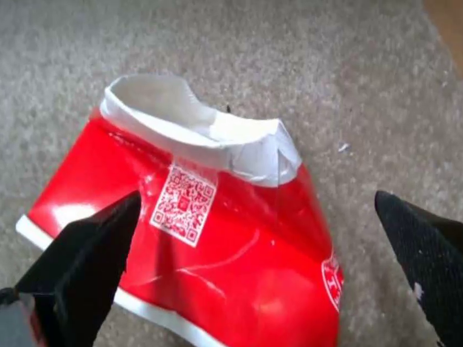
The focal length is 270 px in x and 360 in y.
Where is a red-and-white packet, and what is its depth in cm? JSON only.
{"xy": [234, 268], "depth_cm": 12.8}
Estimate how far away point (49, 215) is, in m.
0.128
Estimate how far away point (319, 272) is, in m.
0.127
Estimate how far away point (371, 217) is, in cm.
15.8
